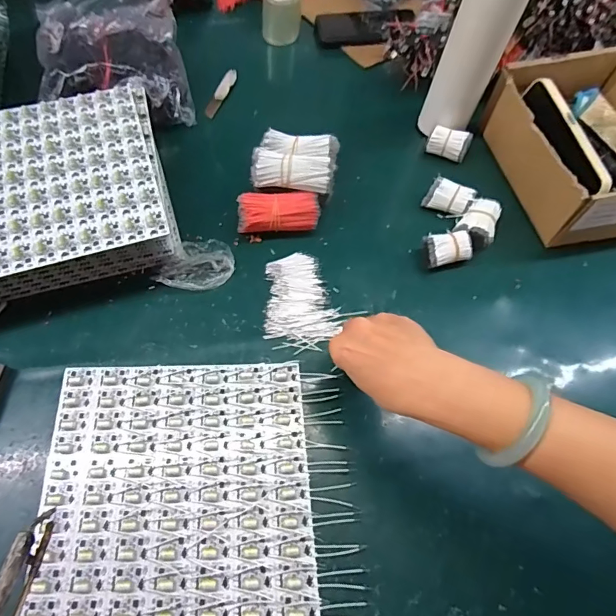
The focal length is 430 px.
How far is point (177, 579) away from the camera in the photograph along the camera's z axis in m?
0.342

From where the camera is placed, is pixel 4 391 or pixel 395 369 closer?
pixel 395 369

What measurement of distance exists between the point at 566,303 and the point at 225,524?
1.426 feet

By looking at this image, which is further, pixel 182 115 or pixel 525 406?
pixel 182 115

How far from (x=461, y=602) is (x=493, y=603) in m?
0.025

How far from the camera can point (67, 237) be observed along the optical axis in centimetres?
40.8

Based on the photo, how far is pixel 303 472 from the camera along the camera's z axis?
400 mm

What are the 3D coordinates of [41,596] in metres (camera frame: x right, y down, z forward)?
(-0.224, 0.242, 0.323)

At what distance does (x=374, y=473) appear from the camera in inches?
16.07

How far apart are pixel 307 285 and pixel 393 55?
411mm

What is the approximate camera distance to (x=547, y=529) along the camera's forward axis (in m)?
0.402

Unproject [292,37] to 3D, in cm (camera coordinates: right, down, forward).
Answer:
(-3.3, -44.8, 73.6)

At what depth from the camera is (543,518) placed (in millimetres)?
407

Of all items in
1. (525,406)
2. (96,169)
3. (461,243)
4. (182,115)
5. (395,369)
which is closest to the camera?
(525,406)

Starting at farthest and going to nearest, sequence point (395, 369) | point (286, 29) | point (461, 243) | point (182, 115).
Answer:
1. point (286, 29)
2. point (182, 115)
3. point (461, 243)
4. point (395, 369)

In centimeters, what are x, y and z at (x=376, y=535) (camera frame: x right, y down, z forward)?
(5.6, 19.9, 38.1)

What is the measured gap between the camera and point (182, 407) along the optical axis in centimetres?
41.6

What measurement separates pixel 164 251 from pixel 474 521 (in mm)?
409

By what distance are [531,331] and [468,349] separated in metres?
0.072

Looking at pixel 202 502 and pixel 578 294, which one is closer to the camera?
pixel 202 502

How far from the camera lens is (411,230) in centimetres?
56.1

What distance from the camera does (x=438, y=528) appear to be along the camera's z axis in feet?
1.289

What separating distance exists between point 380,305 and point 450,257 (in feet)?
0.322
